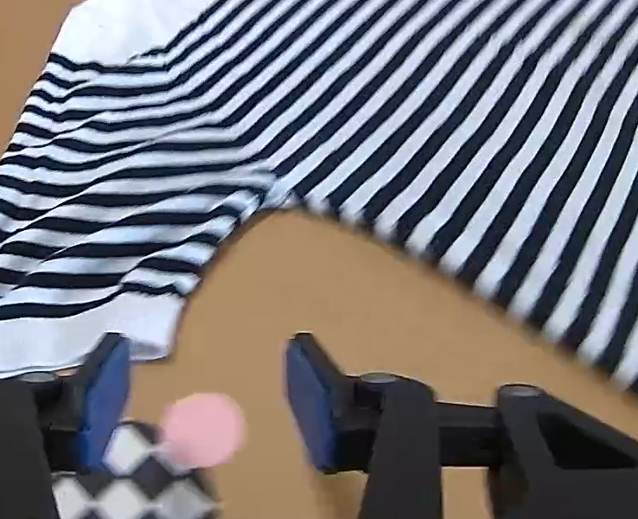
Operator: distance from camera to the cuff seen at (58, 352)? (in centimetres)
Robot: 21.7 cm
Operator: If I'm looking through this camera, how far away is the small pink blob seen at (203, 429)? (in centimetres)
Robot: 20.0 cm
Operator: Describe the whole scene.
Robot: A striped garment with a white-ended sleeve is spread across a tan surface, filling much of the upper part of the view. Two dark gripper jaws with blue inner pads reach in from the bottom. Near the left jaw are a round pink shape and a black-and-white checked patch.
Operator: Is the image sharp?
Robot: No, it is somewhat blurry, especially toward the bottom and right.
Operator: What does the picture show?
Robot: A black-and-white striped garment lies on a tan surface in front of a dark gripper with blue pads.
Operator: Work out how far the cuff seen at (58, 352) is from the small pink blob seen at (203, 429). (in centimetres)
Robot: 6.1 cm
